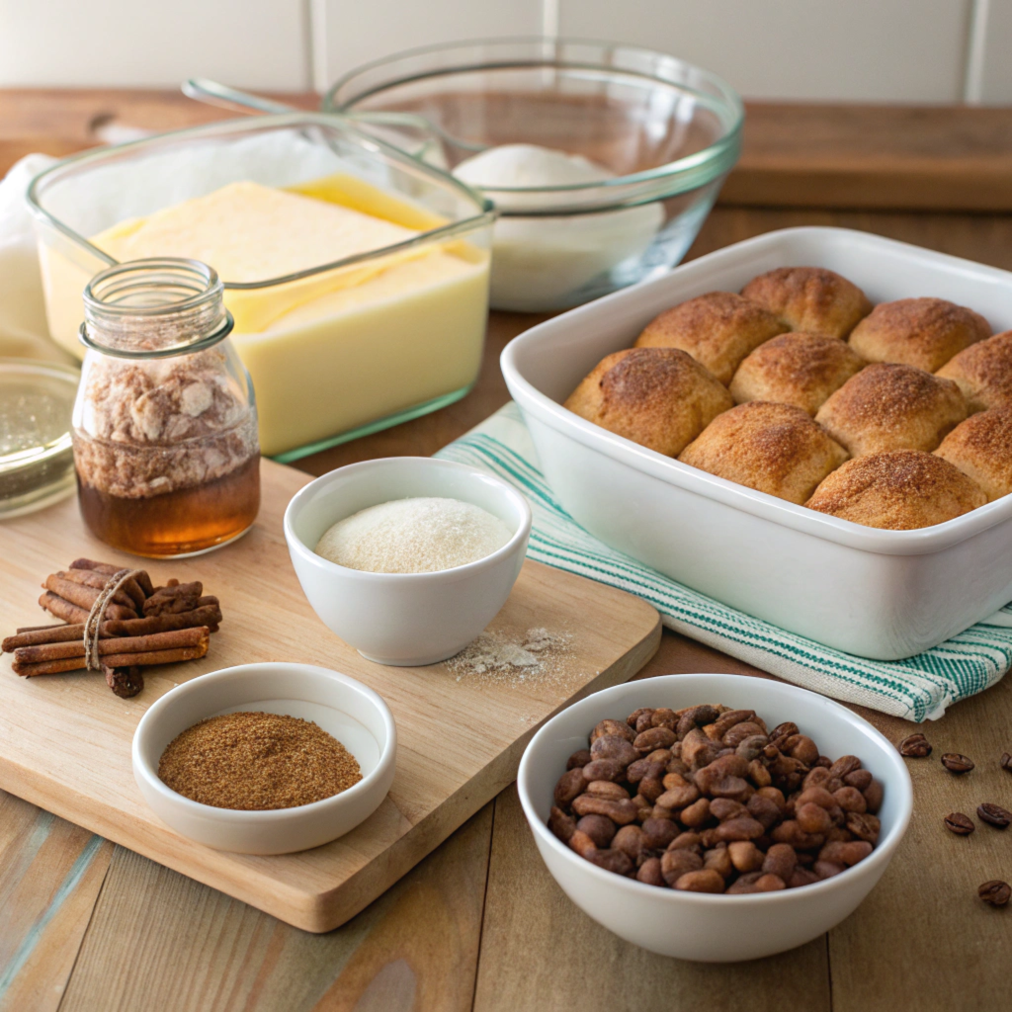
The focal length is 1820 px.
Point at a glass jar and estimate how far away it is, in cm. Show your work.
Location: (164, 412)
Opposite edges: (150, 260), (176, 555)
Size in pixels = √((176 − 150)² + (555 − 260)²) = 296 px
Actual size ≈ 11.5 cm
Distance = focal length × actual size / size in pixels = 1820 × 11.5 / 296 = 70.7 cm
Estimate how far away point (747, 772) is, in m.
0.57
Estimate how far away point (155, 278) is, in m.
0.72
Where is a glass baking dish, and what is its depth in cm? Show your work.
Location: (320, 310)
Opposite edges: (41, 173), (481, 339)
Size in pixels = √((481 − 41)² + (339 − 173)²) = 470 px
Actual size ≈ 21.1 cm
Distance = focal length × actual size / size in pixels = 1820 × 21.1 / 470 = 81.7 cm
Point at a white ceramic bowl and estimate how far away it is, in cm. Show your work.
Location: (700, 909)
Opposite edges: (530, 820), (905, 827)
Size in pixels = √((905 − 530)² + (827 − 820)²) = 375 px
Actual size ≈ 11.3 cm
Distance = focal length × actual size / size in pixels = 1820 × 11.3 / 375 = 54.8 cm
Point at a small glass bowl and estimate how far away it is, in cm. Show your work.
Location: (575, 118)
Opposite edges: (341, 78), (712, 203)
Size in pixels = √((712 − 341)² + (203 − 78)²) = 391 px
Actual size ≈ 21.9 cm
Distance = focal length × actual size / size in pixels = 1820 × 21.9 / 391 = 101.9 cm
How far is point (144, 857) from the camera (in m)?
0.60
